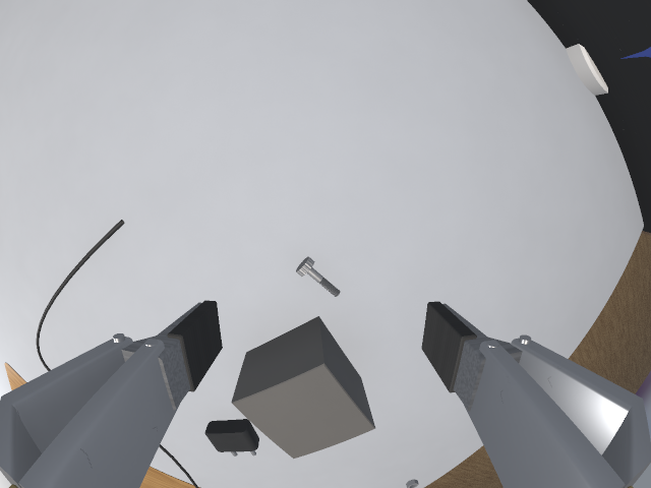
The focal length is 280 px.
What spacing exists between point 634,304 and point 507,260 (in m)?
2.427

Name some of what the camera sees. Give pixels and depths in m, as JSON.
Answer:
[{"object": "block", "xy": [303, 391], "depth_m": 0.133}, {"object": "charger", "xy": [233, 436], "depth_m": 0.182}, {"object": "bolt", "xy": [316, 276], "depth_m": 0.167}, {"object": "nut", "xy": [412, 483], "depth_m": 0.238}]

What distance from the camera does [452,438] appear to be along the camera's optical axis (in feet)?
0.749

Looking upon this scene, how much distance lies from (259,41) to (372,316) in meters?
0.194

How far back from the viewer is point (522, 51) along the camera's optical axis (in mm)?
148

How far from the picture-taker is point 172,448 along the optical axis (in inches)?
8.20

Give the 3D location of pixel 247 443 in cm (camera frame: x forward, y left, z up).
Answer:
(18.5, 6.3, -16.3)

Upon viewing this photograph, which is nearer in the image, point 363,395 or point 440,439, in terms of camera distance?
point 363,395

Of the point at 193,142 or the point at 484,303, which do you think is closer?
the point at 193,142

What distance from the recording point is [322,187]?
0.537ft

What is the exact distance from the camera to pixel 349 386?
0.485ft

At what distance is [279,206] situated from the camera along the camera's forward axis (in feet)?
0.539

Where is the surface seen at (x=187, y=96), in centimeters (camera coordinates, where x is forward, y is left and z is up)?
(14.4, 8.5, 9.2)

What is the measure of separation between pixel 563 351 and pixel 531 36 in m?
0.313

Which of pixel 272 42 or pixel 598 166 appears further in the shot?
pixel 598 166

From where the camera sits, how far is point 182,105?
14.5cm

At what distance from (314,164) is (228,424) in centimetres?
21.3

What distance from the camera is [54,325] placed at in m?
0.170
